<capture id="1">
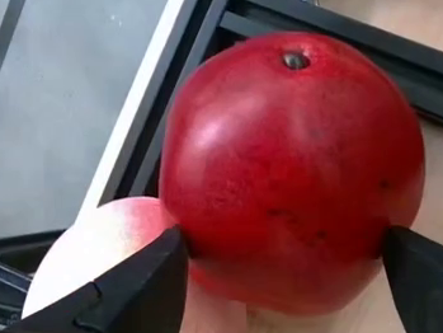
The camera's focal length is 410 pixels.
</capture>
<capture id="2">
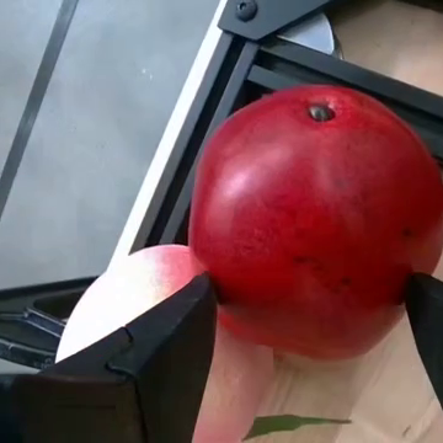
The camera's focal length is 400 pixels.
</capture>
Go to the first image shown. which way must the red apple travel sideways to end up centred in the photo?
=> left
